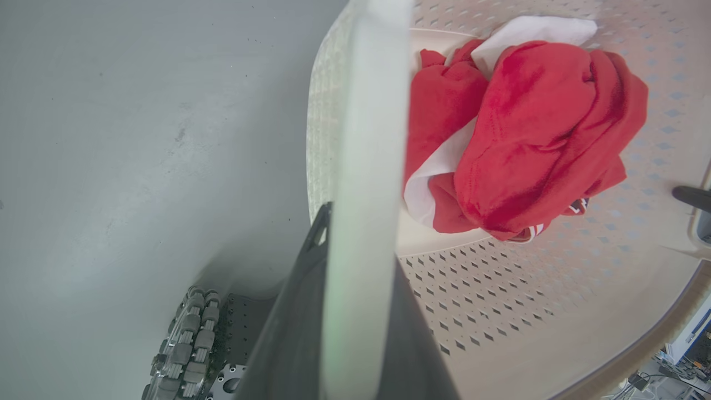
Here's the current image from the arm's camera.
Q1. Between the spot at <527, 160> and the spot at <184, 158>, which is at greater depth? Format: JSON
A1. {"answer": "spot at <184, 158>"}

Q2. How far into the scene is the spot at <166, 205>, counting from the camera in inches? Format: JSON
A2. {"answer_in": 16}

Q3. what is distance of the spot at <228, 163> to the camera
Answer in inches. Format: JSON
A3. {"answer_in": 16}

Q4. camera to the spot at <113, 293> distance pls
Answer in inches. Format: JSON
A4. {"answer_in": 16}

